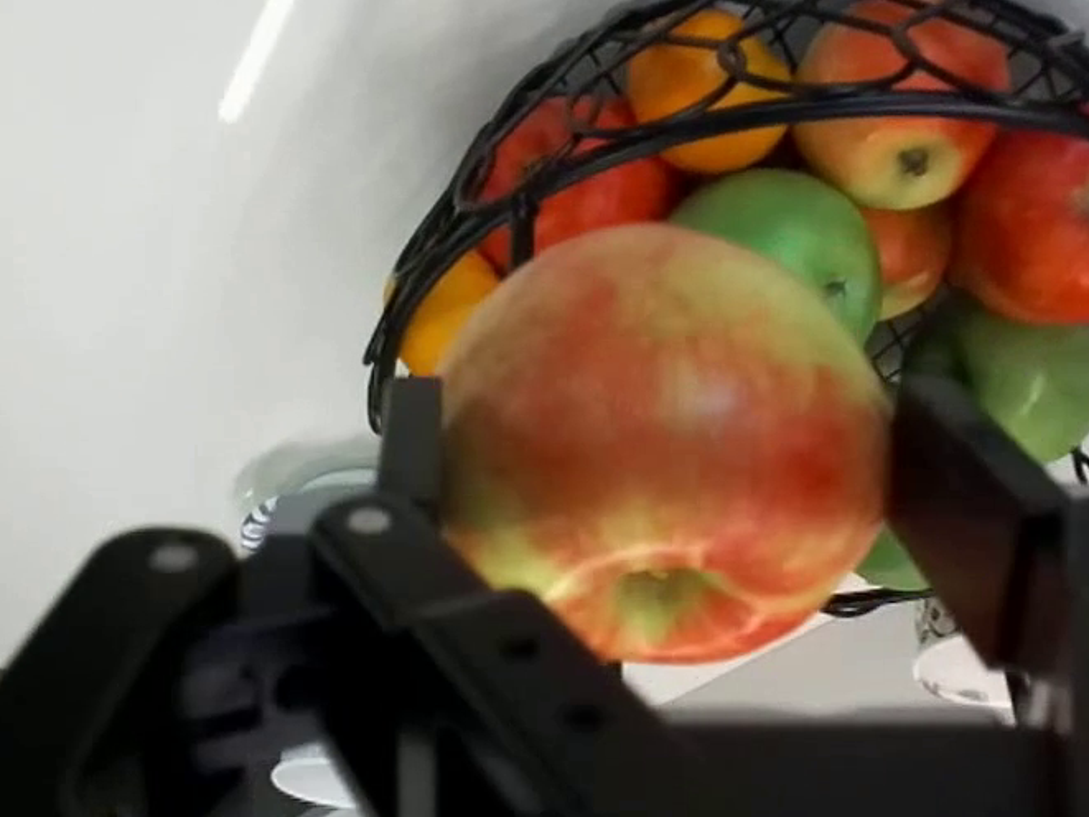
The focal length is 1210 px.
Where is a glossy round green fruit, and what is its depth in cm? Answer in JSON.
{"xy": [783, 213], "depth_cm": 36.2}
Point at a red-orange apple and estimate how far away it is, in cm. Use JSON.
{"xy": [666, 402], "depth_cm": 15.0}
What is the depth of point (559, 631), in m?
0.097
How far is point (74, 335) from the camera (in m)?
0.595
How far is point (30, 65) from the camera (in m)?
0.459
